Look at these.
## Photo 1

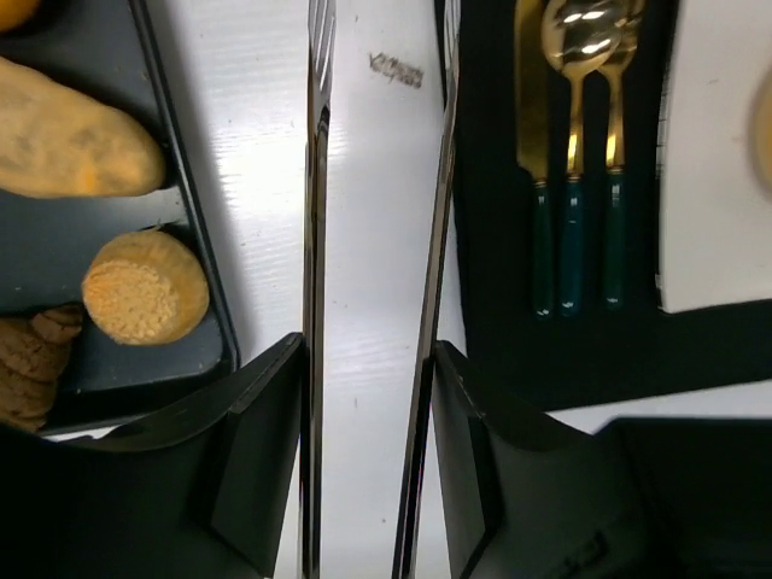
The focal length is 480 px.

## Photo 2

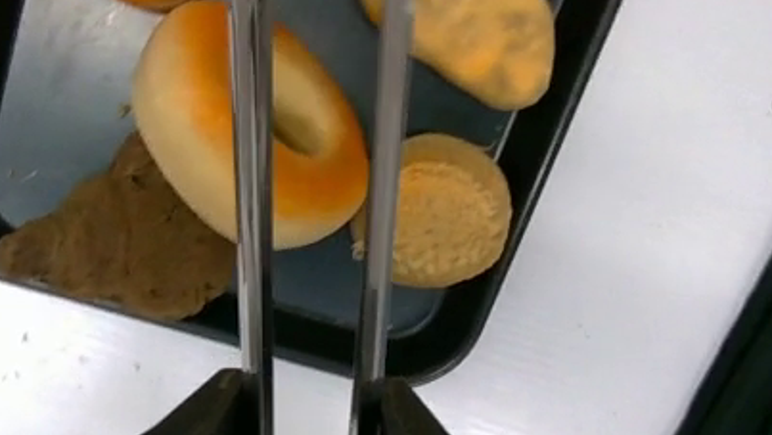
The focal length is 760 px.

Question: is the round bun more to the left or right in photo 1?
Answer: left

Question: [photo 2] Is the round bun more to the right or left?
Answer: left

